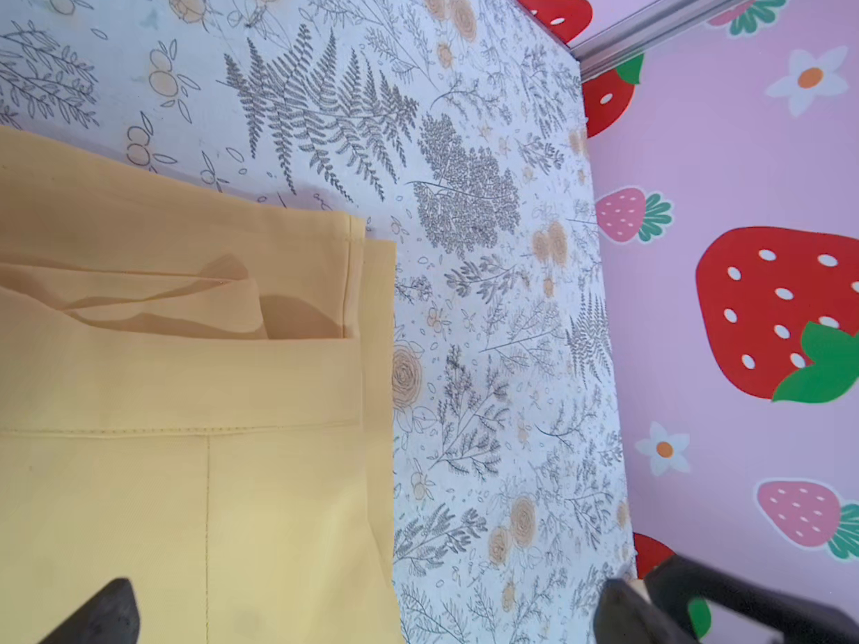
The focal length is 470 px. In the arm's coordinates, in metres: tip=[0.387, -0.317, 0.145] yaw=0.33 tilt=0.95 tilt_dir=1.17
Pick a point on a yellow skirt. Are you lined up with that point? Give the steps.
Yellow skirt: pixel (45, 477)
Where the gripper would land if lowered straight down: (157, 523)
Offset right in the image ≈ -0.037 m
Offset up in the image ≈ 0.018 m
Image right, in the arm's axes = (cos(yaw), sin(yaw)) = (cos(0.33), sin(0.33)) = (0.946, 0.324)
Image up, in the arm's axes = (-sin(yaw), cos(yaw)) = (-0.324, 0.946)
Move = offset right · image right + offset up · image up = -0.037 · (0.946, 0.324) + 0.018 · (-0.324, 0.946) = (-0.041, 0.005) m
Goal = tip + move = (0.387, -0.317) + (-0.041, 0.005) = (0.346, -0.312) m
Distance to move = √((-0.041)² + 0.005²) = 0.041 m
Lined up (within 0.02 m)? 0.041 ≥ 0.02, so no
